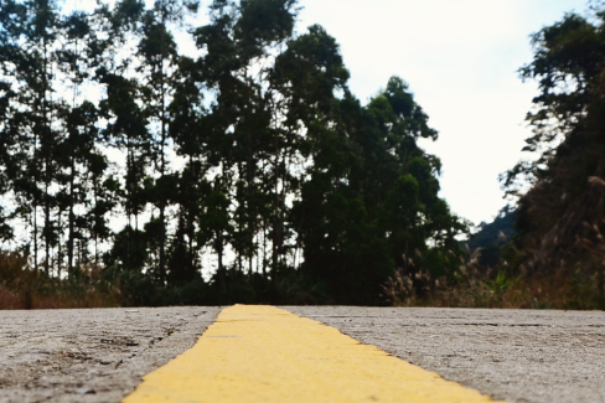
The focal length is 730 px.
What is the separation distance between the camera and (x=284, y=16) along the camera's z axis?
32754 millimetres

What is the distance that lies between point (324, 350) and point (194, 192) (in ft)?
99.1

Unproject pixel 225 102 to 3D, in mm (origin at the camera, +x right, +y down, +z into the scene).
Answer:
(-3490, -4494, 32833)

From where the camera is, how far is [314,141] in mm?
32337

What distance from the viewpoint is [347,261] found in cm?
3247

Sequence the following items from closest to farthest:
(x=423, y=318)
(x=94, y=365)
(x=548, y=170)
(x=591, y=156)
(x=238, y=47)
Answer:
(x=94, y=365) < (x=423, y=318) < (x=591, y=156) < (x=548, y=170) < (x=238, y=47)

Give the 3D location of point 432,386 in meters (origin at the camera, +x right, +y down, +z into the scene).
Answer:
(0.30, 0.42, 1.67)

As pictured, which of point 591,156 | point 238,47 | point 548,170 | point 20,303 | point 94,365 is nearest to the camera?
point 94,365

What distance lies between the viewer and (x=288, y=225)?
32.2m

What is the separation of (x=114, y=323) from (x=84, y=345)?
1.34 meters

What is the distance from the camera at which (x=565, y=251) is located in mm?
18026

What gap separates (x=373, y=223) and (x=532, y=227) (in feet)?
33.1

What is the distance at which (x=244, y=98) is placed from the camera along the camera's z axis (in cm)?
3272

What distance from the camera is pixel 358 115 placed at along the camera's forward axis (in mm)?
35426

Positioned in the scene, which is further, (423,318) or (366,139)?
(366,139)

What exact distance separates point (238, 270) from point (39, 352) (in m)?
28.7

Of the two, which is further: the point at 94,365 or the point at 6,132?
the point at 6,132

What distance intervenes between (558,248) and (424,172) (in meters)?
23.1

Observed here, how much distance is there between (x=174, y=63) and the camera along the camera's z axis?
3442 cm

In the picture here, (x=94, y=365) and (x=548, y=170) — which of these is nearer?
(x=94, y=365)

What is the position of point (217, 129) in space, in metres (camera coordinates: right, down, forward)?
(-3.82, -3.25, 32.76)

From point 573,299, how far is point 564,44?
63.5 ft

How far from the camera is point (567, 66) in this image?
1076 inches
